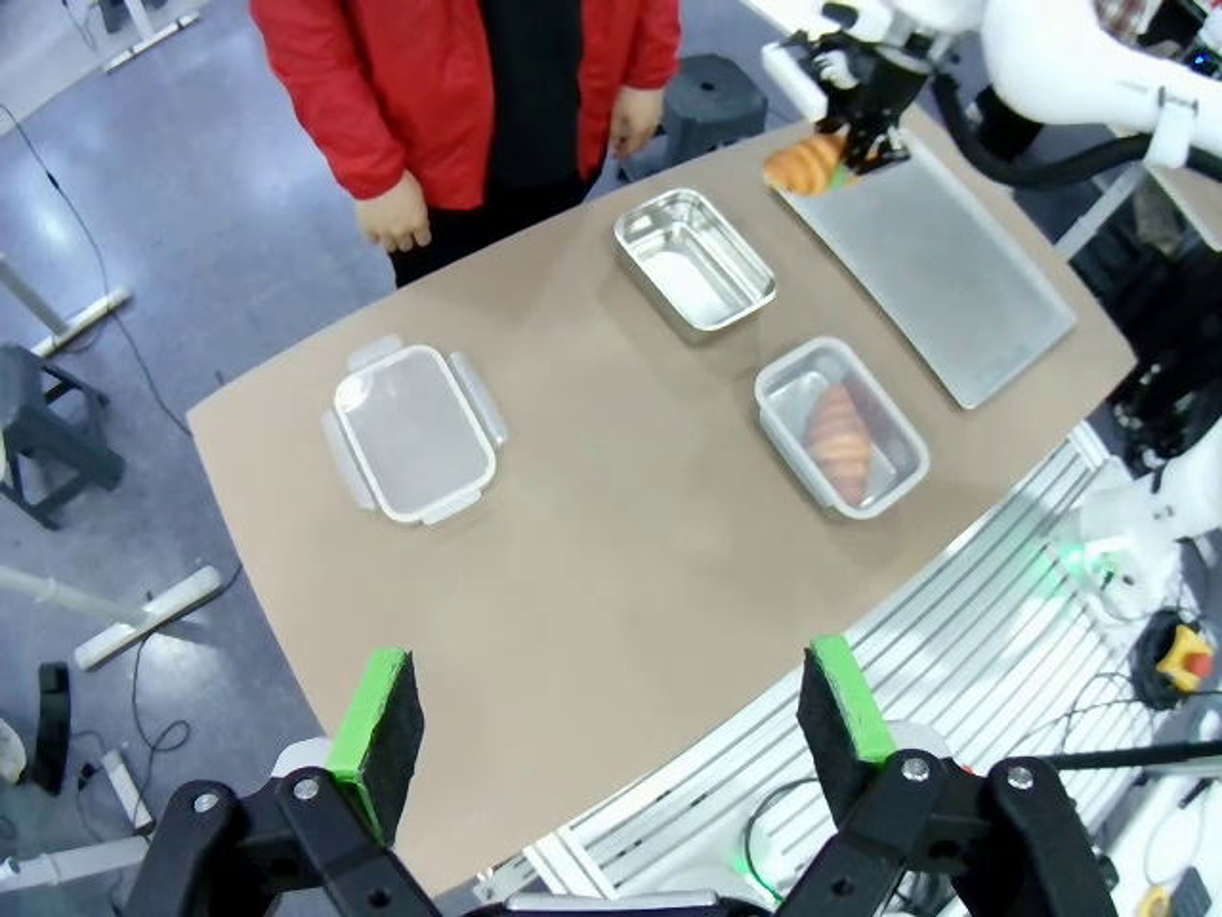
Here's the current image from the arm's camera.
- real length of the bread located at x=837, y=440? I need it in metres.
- 0.114 m
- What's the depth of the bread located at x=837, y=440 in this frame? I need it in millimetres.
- 713 mm
